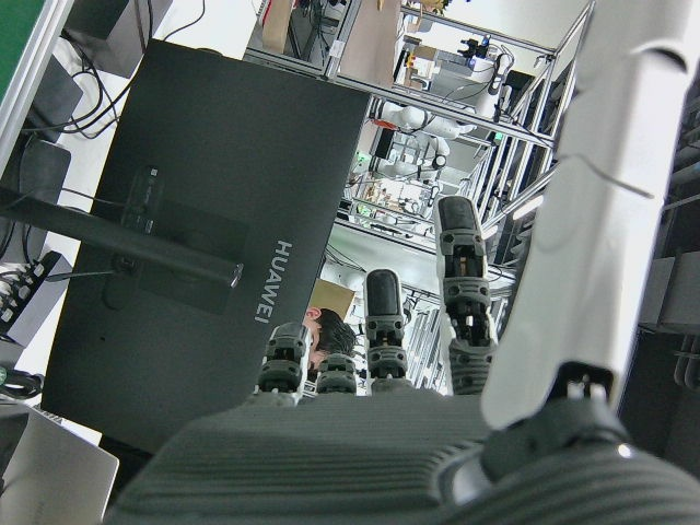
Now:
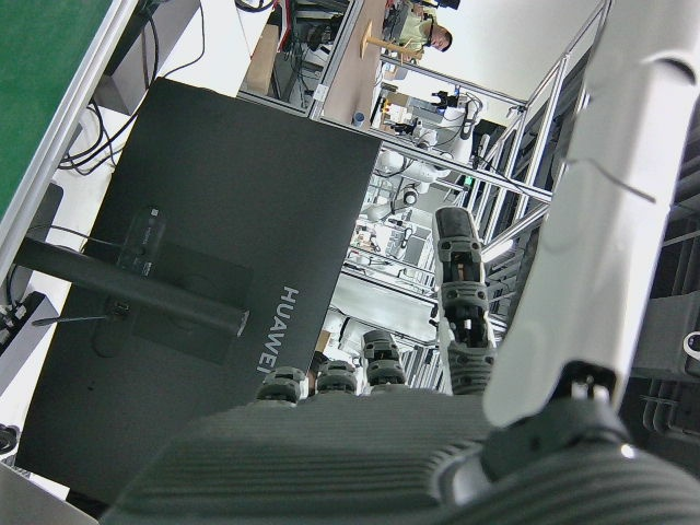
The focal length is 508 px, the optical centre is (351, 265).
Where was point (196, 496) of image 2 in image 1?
on the gripper
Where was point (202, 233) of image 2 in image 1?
[199, 191]
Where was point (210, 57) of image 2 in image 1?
[211, 16]
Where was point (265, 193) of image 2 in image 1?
[257, 149]
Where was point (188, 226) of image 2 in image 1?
[186, 185]
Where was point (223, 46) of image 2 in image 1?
[226, 4]
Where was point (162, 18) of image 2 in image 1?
out of view
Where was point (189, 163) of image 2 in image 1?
[185, 123]
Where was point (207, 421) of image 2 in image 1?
on the gripper
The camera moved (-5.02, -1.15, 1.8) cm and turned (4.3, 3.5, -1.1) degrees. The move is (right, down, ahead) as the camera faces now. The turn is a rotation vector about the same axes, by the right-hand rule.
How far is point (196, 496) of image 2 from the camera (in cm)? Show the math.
Match in image 1: it moves with the camera, so can't triangulate
Estimated depth: about 8.0 cm
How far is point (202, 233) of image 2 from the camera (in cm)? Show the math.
Match in image 1: (199, 191)
Lens distortion: small
Without the rotation = (199, 191) rotated by (-4.3, -3.5, 1.1) degrees = (167, 225)
Shift in x = 167 - 202 = -35 px
Pixels from centre = 167 - 351 = -184 px
Depth = (focal length * move right - pixels from centre * move ahead) / shift = (508 * (-5.02) - (-184) * 1.8) / (-35) = (-2550.16 - (-331.2)) / (-35) = -2218.96 / (-35) = 63.4 cm
